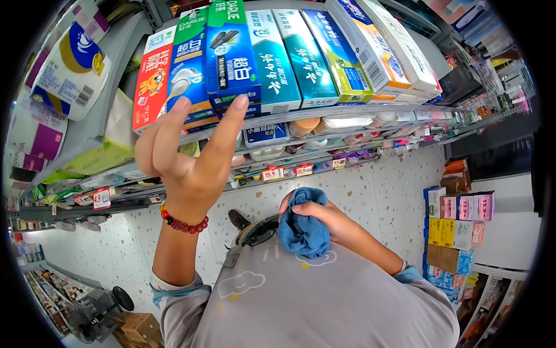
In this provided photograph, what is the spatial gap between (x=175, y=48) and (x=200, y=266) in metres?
1.491

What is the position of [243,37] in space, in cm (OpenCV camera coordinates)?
(-3.3, -14.1, 14.5)

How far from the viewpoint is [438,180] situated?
155.9cm

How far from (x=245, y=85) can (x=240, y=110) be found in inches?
0.88

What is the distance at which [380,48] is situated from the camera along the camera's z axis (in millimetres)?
165

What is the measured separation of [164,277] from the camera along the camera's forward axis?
22.8 centimetres

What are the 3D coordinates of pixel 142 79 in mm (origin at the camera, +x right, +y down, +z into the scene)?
(-157, -109, 145)

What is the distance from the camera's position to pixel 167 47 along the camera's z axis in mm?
152

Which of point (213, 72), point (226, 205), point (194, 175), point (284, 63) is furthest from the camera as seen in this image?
point (226, 205)

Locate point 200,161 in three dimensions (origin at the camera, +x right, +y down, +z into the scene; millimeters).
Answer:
(-68, -10, 152)

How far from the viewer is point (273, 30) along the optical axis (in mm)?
197

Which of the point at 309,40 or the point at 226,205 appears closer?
the point at 309,40

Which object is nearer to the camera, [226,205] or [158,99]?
[158,99]

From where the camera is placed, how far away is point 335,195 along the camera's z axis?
1.447 metres

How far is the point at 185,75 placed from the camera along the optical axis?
144 mm

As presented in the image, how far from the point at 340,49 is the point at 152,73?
24.8cm

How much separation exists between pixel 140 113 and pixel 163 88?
3.6 centimetres

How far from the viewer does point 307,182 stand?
1.437 metres

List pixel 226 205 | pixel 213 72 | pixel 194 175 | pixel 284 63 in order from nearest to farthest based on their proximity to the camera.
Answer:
pixel 213 72, pixel 194 175, pixel 284 63, pixel 226 205

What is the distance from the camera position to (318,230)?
0.258 meters

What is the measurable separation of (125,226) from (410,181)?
2876 millimetres

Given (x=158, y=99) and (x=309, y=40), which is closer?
(x=158, y=99)

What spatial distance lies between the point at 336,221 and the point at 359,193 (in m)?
1.342
